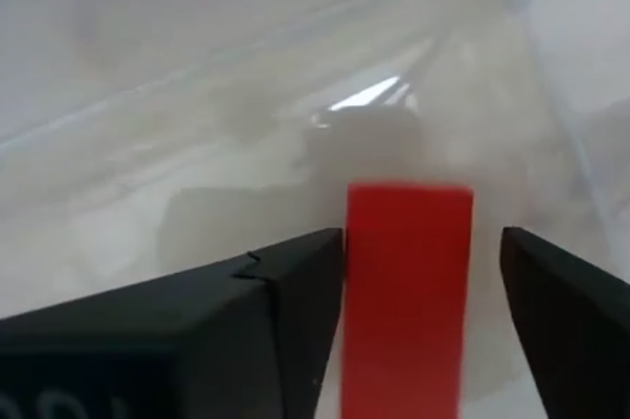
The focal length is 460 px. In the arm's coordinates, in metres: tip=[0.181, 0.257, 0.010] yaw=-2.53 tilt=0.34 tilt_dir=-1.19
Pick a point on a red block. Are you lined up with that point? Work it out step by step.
Red block: pixel (408, 293)
Spot straight below the gripper: (421, 247)
Gap right in the picture ≈ -0.002 m
Gap up in the picture ≈ -0.012 m
Picture right, in the arm's axes = (cos(yaw), sin(yaw)) = (cos(-2.53), sin(-2.53)) = (-0.819, -0.574)
Picture up, in the arm's axes = (-sin(yaw), cos(yaw)) = (0.574, -0.819)
Move = gap right · picture right + gap up · picture up = -0.002 · (-0.819, -0.574) + (-0.012) · (0.574, -0.819) = (-0.005, 0.011) m
Goal = tip + move = (0.181, 0.257) + (-0.005, 0.011) = (0.176, 0.268) m
Length of the move = √((-0.005)² + 0.011²) = 0.012 m
Lined up (within 0.02 m)? 0.012 < 0.02, so yes
